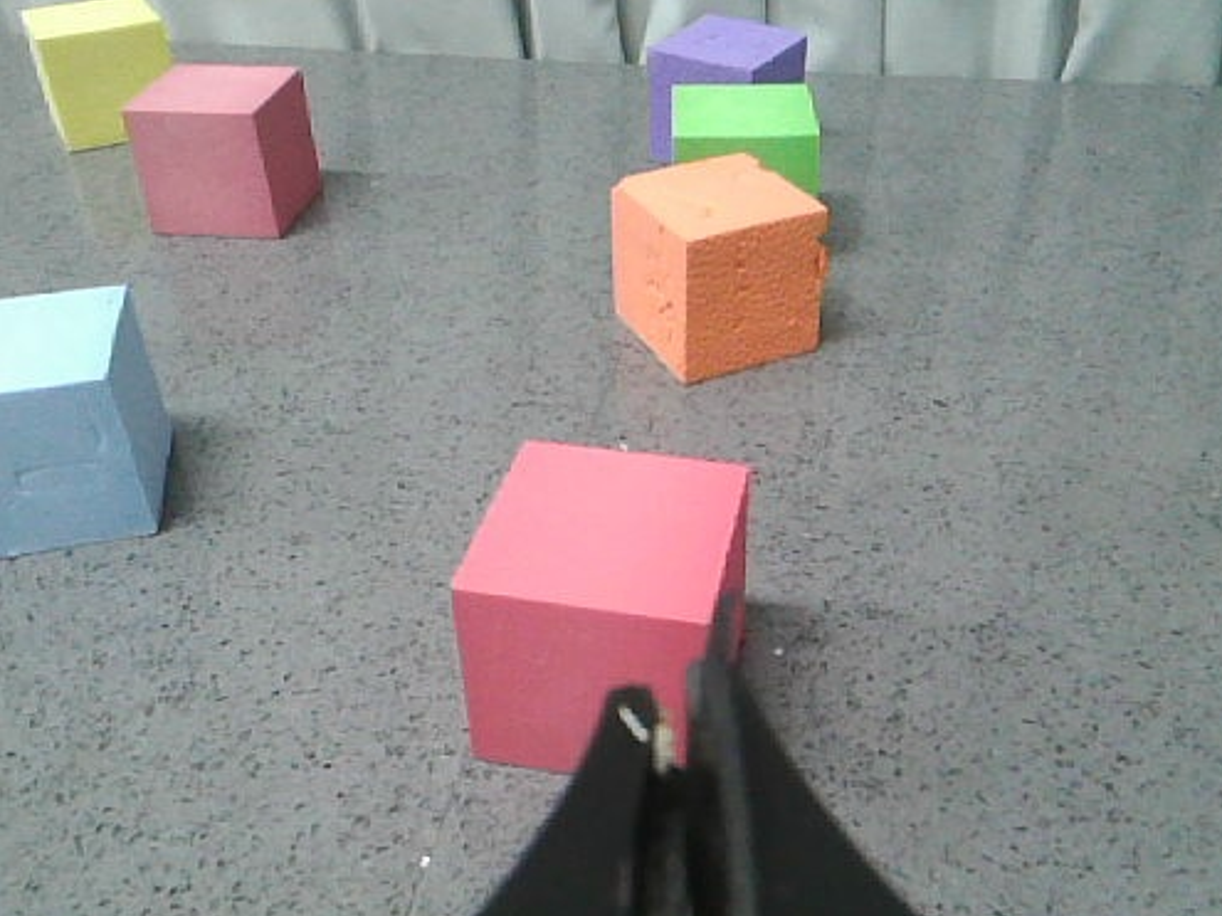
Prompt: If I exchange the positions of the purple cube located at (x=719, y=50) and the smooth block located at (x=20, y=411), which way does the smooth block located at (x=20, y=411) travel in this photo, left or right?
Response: right

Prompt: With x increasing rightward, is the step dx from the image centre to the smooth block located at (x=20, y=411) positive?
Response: no

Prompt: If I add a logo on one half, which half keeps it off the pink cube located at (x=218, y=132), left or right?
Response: right

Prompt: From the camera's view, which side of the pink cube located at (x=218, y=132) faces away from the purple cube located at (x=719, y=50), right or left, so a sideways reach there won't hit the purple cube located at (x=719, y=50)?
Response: left

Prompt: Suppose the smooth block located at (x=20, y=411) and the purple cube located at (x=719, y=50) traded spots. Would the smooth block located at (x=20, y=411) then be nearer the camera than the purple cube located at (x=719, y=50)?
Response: no

